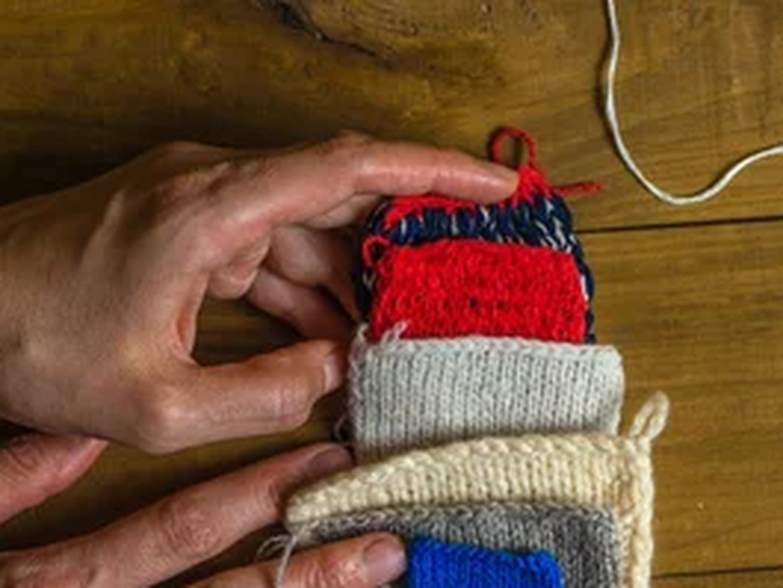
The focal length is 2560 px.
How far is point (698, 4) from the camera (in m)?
0.68
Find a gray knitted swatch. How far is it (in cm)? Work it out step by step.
Location: (512, 536)
Opposite edges: (314, 521), (621, 574)
Apparent span = √((621 − 314)² + (574 − 521)²) = 312 px
Real span ≈ 7.9 cm
Depth = focal length × real span / apparent span = 2560 × 7.9 / 312 = 64.8 cm
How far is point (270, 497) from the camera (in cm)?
65.2
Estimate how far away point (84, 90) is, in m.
0.68
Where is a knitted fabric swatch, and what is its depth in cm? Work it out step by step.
Location: (518, 483)
Opposite edges: (302, 489), (651, 491)
Apparent span = √((651 − 302)² + (491 − 489)²) = 349 px
Real span ≈ 8.9 cm
Depth = focal length × real span / apparent span = 2560 × 8.9 / 349 = 65.3 cm
